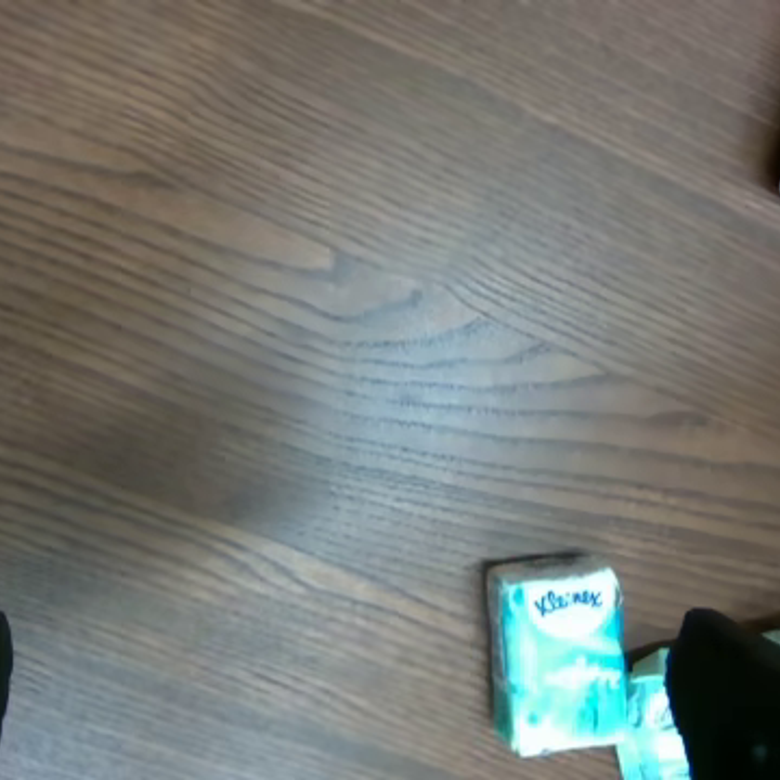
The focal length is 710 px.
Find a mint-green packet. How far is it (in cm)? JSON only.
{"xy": [553, 594], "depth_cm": 28.5}
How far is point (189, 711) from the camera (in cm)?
29.6
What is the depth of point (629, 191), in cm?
30.9
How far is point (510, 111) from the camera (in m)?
0.30
